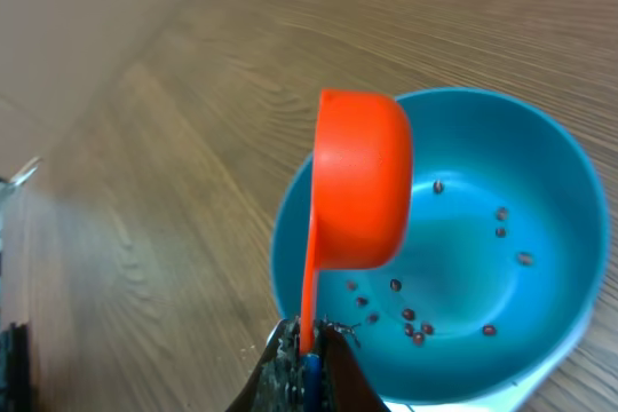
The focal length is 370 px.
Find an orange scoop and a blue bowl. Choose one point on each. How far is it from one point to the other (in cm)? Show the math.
Orange scoop: at (363, 156), depth ≈ 10.4 cm
Blue bowl: at (506, 159), depth ≈ 21.6 cm
Gap in the image plane ≈ 9.8 cm
Depth gap = 21.6 − 10.4 = 11.2 cm
Total distance = √(gap in the image plane² + depth gap²) = √(9.8² + 11.2²) = 14.9 cm
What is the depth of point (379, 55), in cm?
41.0
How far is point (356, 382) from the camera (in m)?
0.06
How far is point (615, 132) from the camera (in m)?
0.26
